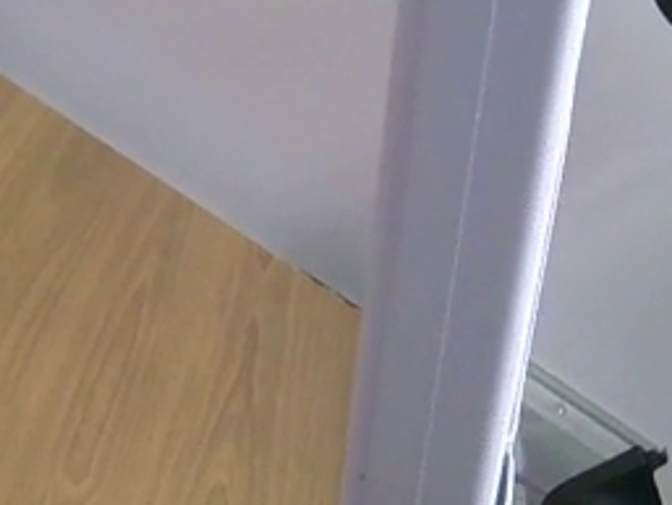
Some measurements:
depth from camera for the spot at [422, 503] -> 3 in
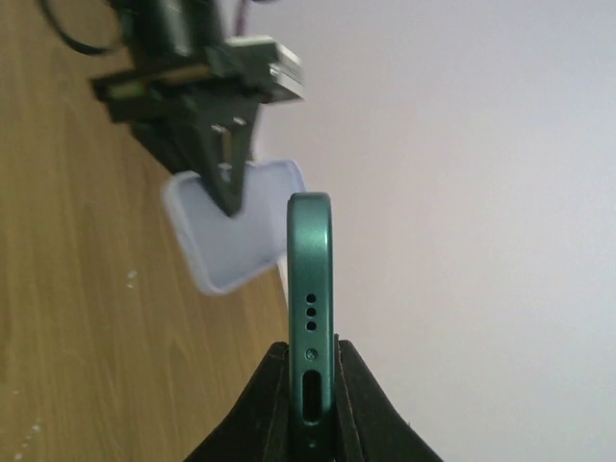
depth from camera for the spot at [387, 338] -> 21 in
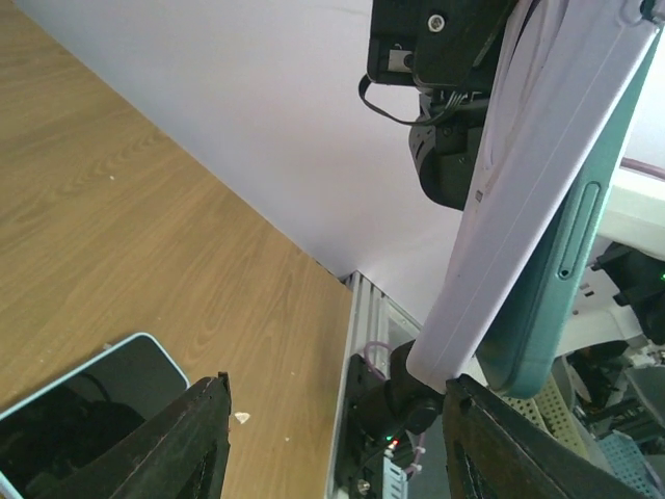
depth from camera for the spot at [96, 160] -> 19 in
